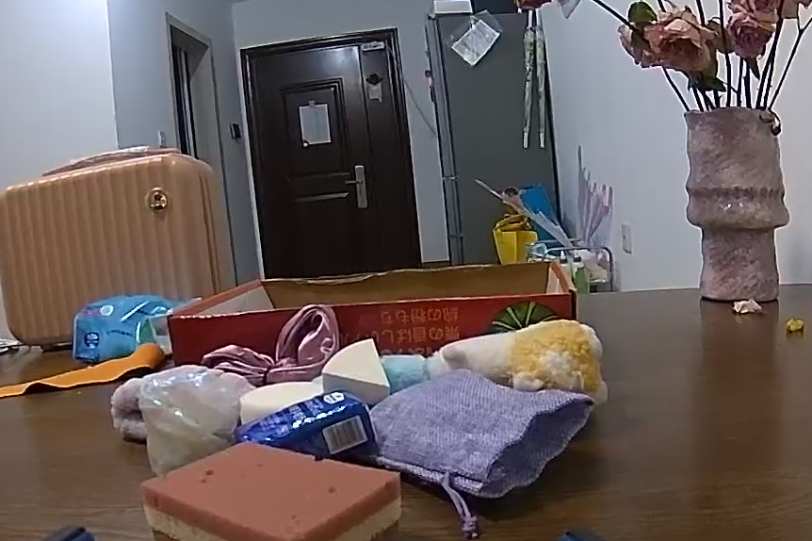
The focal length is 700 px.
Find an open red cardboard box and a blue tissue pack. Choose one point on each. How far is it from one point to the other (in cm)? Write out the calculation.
Open red cardboard box: pixel (403, 305), depth ≈ 51.7 cm
Blue tissue pack: pixel (312, 429), depth ≈ 37.9 cm
Gap across the image ≈ 10.2 cm
Depth gap = 51.7 − 37.9 = 13.8 cm
Distance = √(gap across the image² + depth gap²) = √(10.2² + 13.8²) = 17.2 cm
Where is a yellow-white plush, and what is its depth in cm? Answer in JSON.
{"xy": [544, 354], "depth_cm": 39.7}
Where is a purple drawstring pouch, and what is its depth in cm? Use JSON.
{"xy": [478, 429], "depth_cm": 33.9}
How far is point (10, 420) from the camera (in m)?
0.573
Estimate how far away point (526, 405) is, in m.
0.338
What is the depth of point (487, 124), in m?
3.171
